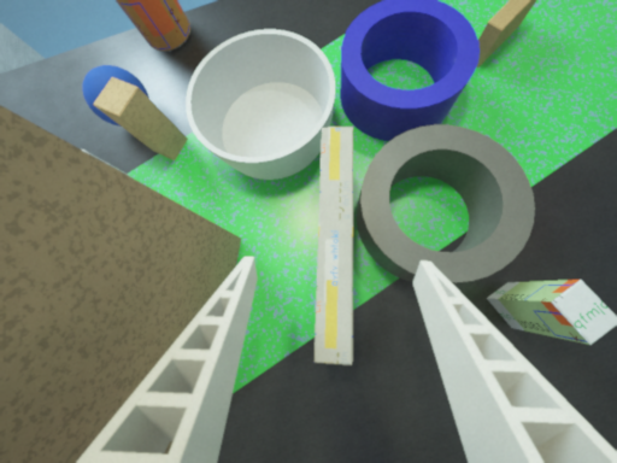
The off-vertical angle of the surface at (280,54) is 8 degrees.
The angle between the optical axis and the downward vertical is 14 degrees.
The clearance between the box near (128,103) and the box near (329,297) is 14.6 cm.
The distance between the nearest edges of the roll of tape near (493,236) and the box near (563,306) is 2.4 cm.
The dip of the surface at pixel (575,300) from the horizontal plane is 0 degrees.
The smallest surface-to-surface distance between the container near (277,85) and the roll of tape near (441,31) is 1.0 cm.
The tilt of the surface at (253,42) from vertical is 4 degrees.
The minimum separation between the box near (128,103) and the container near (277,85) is 2.6 cm.
